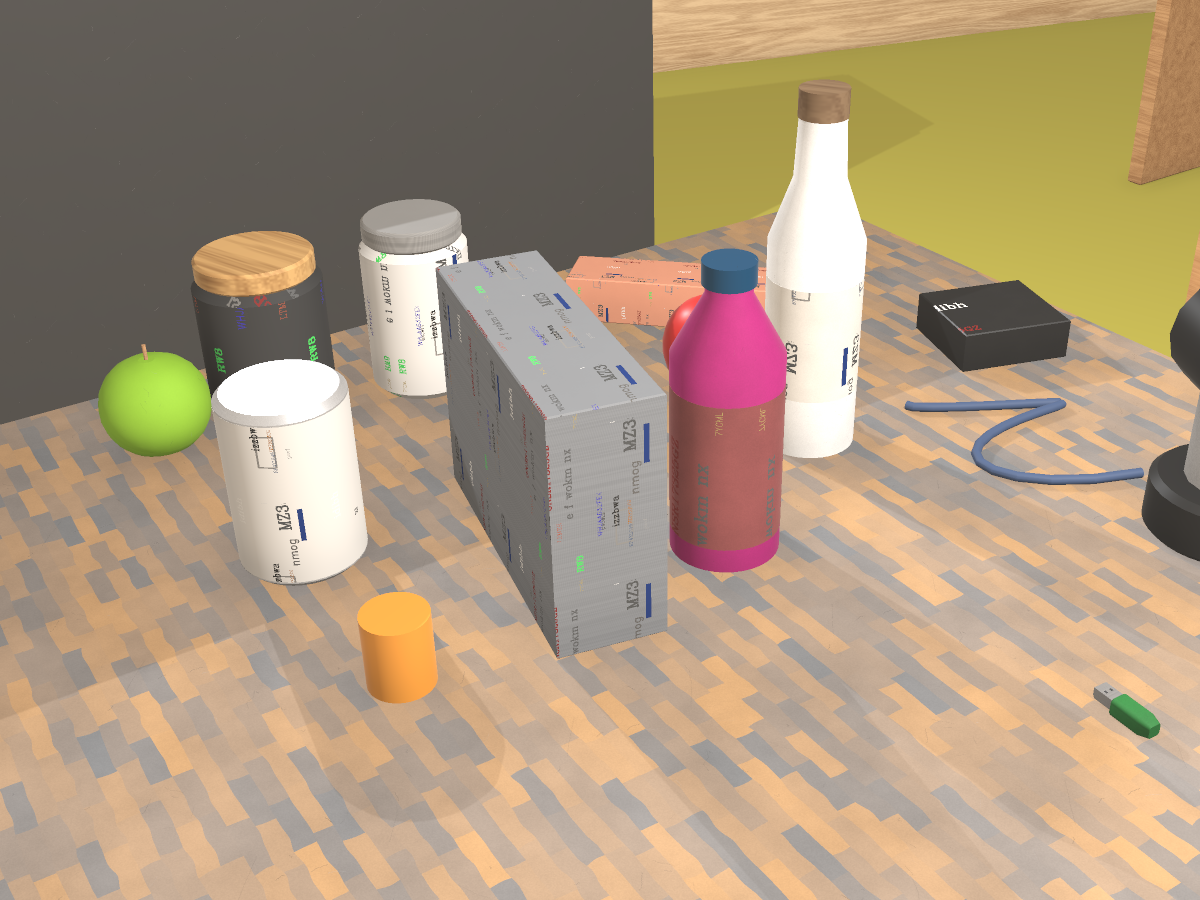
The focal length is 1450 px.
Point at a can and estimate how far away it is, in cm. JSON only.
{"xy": [291, 470], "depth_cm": 77.8}
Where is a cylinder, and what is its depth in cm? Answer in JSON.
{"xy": [398, 647], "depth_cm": 71.2}
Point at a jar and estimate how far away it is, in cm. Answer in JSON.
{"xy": [259, 303], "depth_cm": 92.0}
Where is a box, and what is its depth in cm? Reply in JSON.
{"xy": [557, 450], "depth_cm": 69.4}
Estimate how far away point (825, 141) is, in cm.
83.6
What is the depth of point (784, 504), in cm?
87.9
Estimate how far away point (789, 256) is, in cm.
86.3
